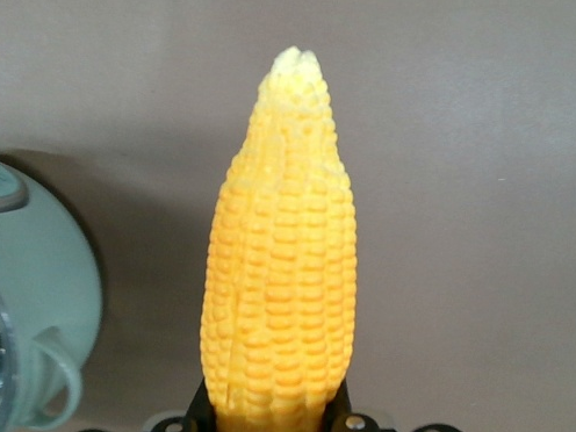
### Estimate the distance from the camera to the spot at (40, 42). (in mm) Just the number.
388

### Tell me the distance from the camera to the spot at (542, 186). (in mm) Just the number.
368

### quick q: the spot at (564, 200) under 800 mm from the cam? True or false?
true

### How far is the spot at (495, 333) away from the spot at (564, 200)? (in mm) Just the number.
133

